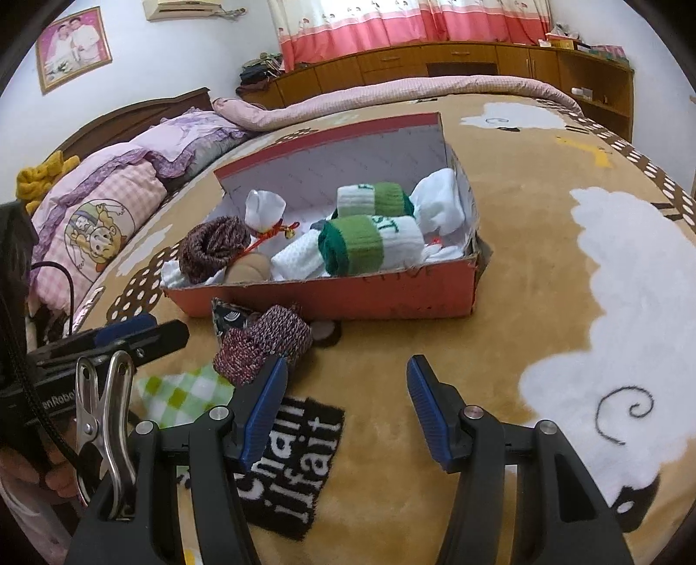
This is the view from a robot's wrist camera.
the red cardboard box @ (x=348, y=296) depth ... 162 mm
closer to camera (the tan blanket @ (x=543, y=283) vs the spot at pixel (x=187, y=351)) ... the tan blanket @ (x=543, y=283)
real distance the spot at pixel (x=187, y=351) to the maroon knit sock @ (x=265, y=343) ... 132 mm
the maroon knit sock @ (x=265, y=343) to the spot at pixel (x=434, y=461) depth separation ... 33 mm
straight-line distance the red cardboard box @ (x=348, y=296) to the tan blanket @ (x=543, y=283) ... 143 mm
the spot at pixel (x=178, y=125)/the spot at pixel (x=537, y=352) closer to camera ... the spot at pixel (x=537, y=352)
